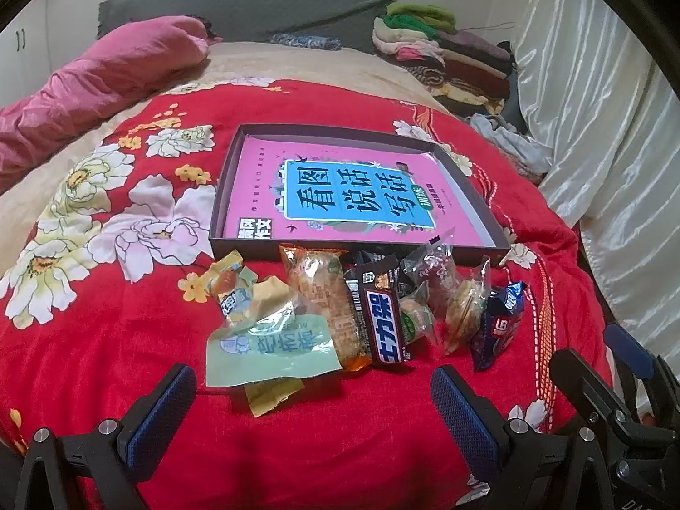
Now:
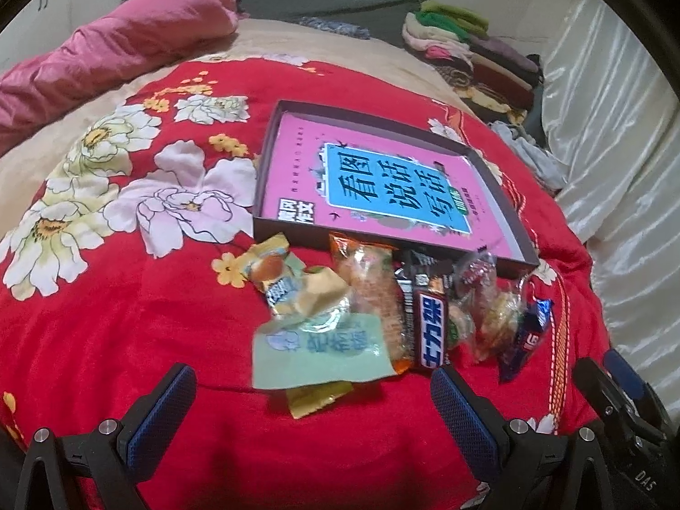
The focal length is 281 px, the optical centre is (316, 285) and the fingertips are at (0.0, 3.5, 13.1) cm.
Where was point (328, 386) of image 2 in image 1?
[280, 384]
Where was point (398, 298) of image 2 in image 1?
[348, 298]
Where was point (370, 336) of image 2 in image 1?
[316, 335]
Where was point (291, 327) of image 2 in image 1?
[241, 332]
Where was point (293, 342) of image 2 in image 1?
[244, 345]
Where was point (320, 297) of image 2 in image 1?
[264, 303]
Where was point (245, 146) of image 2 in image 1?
[208, 174]
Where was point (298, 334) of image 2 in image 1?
[248, 337]
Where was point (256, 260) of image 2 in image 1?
[215, 276]
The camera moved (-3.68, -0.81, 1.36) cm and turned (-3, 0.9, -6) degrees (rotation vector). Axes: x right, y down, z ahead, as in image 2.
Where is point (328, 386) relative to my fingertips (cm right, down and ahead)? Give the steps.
Match in image 1: (280, 384)
Lens distortion: small
Corrected for the turn = (280, 384) rotated by (3, -0.9, 6) degrees = (267, 364)
Disparity in x = 267 - 328 = -61 px
Pixels from centre = 267 - 316 = -49 px
Depth = (focal length * move right - pixels from centre * move ahead) / disparity = (281 * (-3.68) - (-49) * 1.36) / (-61) = (-1034.08 - (-66.64)) / (-61) = -967.44 / (-61) = 15.9 cm
Right of the camera ~ 0.7 cm
Down from the camera ~ 6.0 cm
From the fingertips = (right, down, depth) - fingertips = (0.7, 6.0, 15.9) - (0.0, 3.5, 13.1) = (0.7, 2.5, 2.8) cm
Between the fingers? no
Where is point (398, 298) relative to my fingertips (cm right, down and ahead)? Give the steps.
Match in image 1: (348, 298)
Lens distortion: small
Corrected for the turn = (348, 298) rotated by (3, -0.9, 6) degrees = (343, 286)
Disparity in x = 343 - 398 = -55 px
Pixels from centre = 343 - 316 = 27 px
Depth = (focal length * move right - pixels from centre * move ahead) / disparity = (281 * (-3.68) - 27 * 1.36) / (-55) = (-1034.08 - 36.72) / (-55) = -1070.8 / (-55) = 19.5 cm
Right of the camera ~ 5.9 cm
Down from the camera ~ 0.9 cm
From the fingertips = (right, down, depth) - fingertips = (5.9, 0.9, 19.5) - (0.0, 3.5, 13.1) = (5.9, -2.6, 6.4) cm
Between the fingers? no
